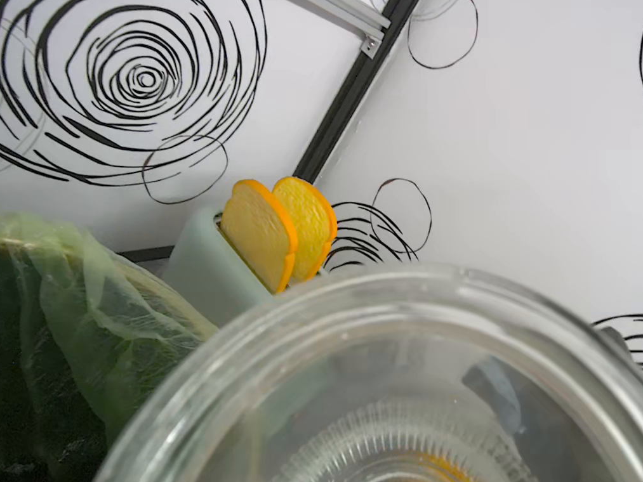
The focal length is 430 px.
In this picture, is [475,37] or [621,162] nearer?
[621,162]

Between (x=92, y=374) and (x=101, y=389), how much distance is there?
0.033ft

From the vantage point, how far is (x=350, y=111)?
0.73 metres

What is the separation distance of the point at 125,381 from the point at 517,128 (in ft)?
1.76

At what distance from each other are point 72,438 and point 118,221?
1.254 feet

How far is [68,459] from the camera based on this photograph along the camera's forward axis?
329 mm

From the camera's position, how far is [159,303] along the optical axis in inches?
10.76

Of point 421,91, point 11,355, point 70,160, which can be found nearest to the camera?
point 11,355

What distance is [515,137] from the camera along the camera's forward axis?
0.56m

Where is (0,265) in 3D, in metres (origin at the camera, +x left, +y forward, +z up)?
(0.166, 0.266, -0.011)

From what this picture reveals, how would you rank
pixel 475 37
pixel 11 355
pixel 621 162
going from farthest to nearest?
pixel 475 37, pixel 621 162, pixel 11 355

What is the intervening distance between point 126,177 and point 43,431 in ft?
1.18

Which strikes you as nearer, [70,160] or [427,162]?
[70,160]

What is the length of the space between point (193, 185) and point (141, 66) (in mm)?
195

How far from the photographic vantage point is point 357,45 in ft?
2.23

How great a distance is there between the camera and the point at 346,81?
28.27 inches

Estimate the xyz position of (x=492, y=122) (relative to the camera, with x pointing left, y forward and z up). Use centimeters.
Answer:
(-25.2, 58.5, 16.4)

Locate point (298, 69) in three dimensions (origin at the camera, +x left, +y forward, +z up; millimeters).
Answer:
(29, 647, 240)

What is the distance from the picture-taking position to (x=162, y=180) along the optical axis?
2.130ft

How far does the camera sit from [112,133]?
1.833ft

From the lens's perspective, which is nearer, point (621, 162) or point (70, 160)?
point (621, 162)

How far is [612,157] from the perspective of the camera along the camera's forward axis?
48.6cm

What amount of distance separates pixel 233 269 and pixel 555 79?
470mm
